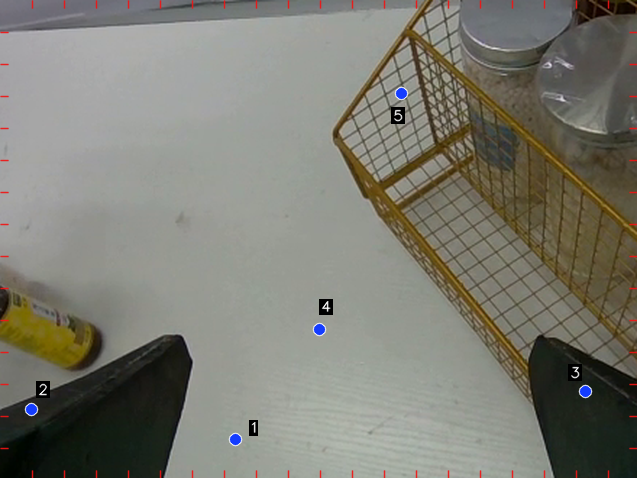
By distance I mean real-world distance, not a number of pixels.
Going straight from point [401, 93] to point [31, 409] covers 47.1 cm.
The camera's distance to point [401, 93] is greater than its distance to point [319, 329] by 7.9 cm.
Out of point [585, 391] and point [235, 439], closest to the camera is point [585, 391].
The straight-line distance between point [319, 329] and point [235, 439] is 10.3 cm.
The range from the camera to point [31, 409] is 9.7 cm.
